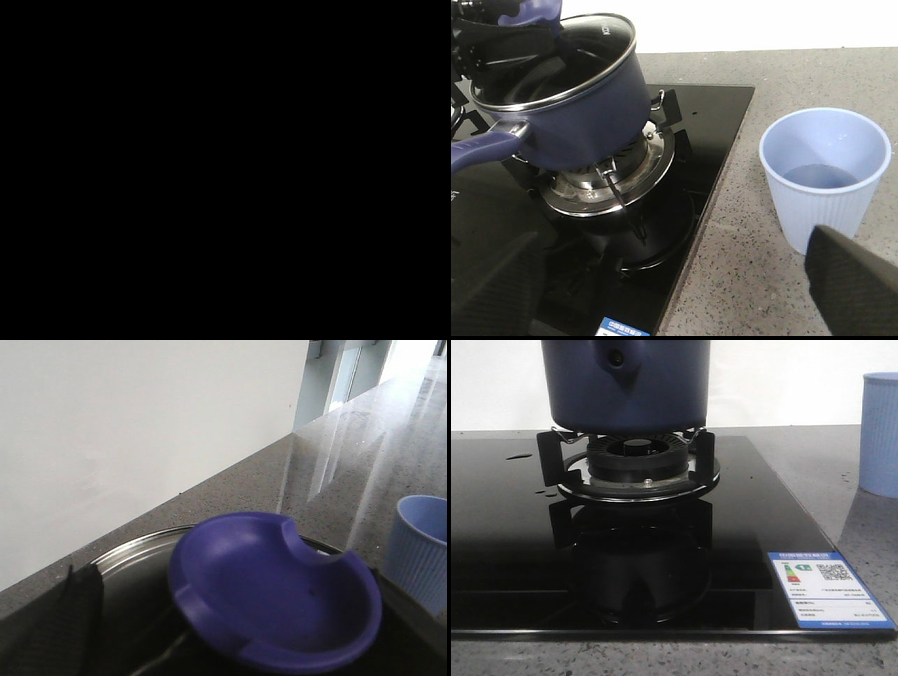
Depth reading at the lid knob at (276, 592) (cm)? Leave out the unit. 10.6
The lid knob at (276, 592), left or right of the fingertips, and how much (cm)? 1.6 right
